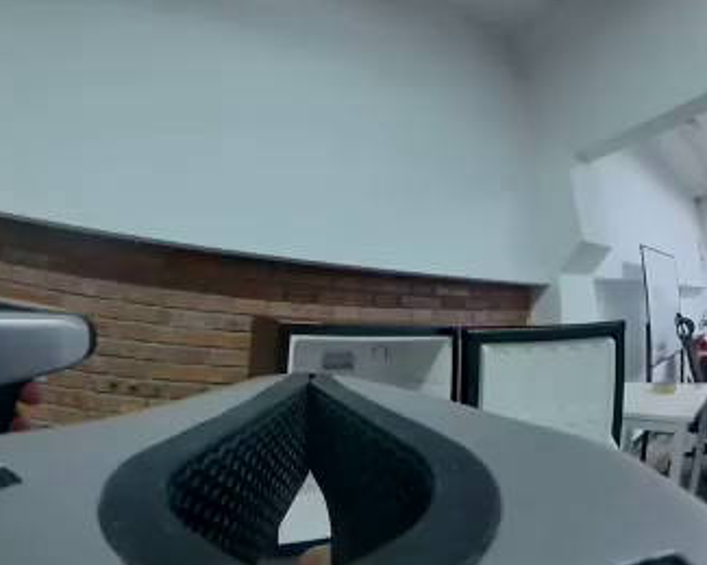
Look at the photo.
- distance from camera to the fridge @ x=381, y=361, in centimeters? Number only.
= 92.7
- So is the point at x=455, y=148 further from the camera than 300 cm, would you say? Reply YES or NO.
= NO
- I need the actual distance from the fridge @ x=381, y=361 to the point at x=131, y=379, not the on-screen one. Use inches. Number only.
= 30.3
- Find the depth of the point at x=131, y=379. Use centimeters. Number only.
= 91.3
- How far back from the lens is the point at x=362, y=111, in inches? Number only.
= 47.2
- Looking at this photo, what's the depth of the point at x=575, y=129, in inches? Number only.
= 61.1
